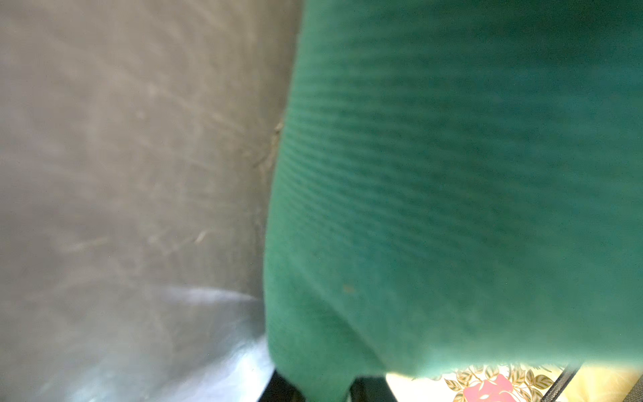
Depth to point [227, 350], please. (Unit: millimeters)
80 millimeters.
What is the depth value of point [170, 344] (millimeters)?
61 millimeters.
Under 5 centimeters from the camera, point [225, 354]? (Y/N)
N.
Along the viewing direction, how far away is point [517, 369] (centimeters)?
60.5 centimeters.
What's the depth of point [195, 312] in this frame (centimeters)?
6.2 centimeters.
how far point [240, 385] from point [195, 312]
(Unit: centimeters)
6.1 centimeters.
